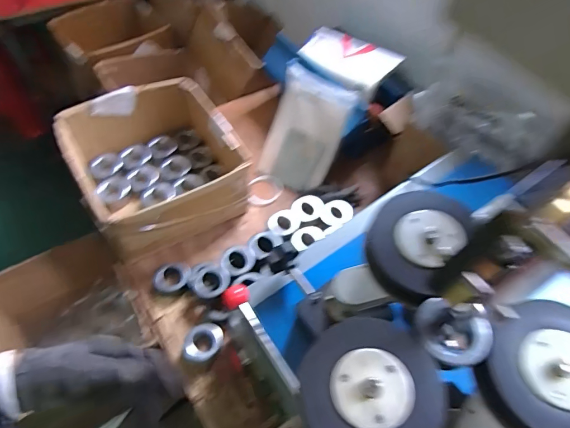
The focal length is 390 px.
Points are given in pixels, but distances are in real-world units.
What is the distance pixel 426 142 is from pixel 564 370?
0.615 m

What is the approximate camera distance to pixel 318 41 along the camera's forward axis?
3.525 feet

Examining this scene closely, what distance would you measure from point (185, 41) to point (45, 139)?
103.5 cm

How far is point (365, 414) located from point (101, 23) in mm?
1468

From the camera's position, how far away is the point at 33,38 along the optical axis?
144.0cm

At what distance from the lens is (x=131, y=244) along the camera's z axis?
31.05 inches

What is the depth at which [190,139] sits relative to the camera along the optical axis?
1034 millimetres

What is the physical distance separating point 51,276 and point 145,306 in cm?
28.2

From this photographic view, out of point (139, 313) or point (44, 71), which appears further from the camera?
point (44, 71)

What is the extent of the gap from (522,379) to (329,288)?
0.251 m

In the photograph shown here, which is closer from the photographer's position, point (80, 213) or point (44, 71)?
point (44, 71)

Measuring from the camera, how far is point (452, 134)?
0.860m

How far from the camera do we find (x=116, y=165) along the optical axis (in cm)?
95.3

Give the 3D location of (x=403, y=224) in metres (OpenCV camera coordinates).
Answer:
(0.138, 0.012, 0.450)

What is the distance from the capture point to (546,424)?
34.7 centimetres

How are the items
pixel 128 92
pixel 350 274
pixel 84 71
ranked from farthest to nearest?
pixel 84 71 → pixel 128 92 → pixel 350 274

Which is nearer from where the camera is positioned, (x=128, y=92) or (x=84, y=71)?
(x=128, y=92)

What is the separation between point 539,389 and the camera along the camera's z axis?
1.175 feet

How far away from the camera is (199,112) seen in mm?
945

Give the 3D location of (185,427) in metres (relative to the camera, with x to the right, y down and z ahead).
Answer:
(-0.294, 0.630, 1.157)

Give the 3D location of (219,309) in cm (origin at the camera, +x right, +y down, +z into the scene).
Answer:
(-13.2, 19.2, 79.0)

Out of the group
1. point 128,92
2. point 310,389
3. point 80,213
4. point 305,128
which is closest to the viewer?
point 310,389

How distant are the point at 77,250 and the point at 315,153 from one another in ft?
1.986
